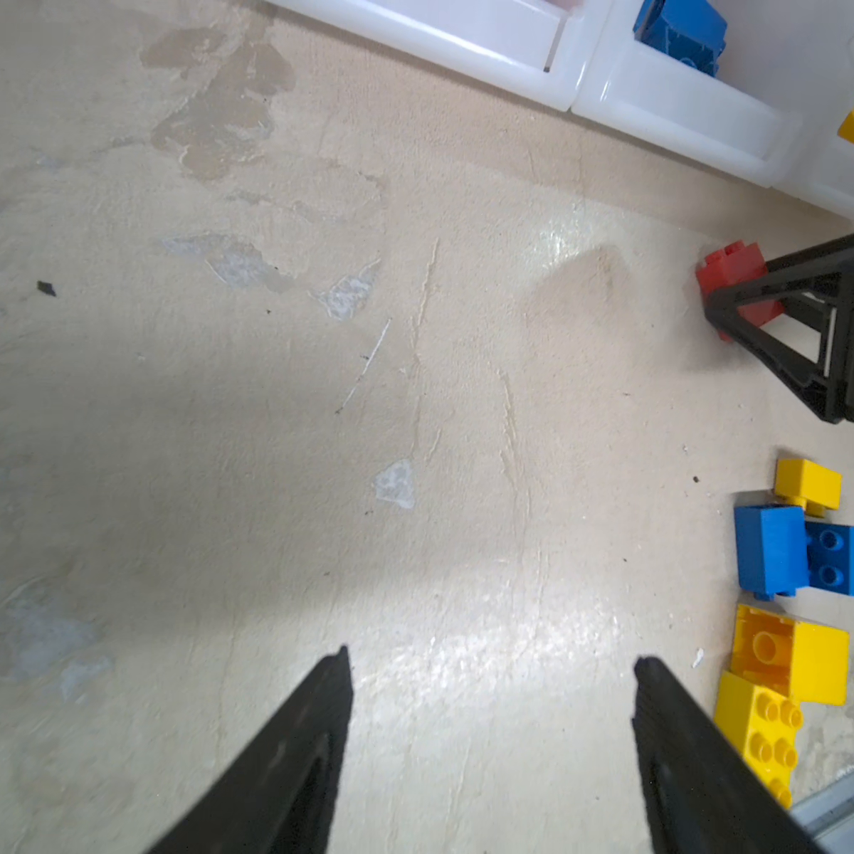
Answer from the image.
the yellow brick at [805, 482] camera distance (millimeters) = 252
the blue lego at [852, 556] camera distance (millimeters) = 236
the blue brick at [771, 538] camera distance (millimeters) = 238
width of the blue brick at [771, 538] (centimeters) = 3.4
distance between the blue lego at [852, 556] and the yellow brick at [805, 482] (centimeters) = 3.8
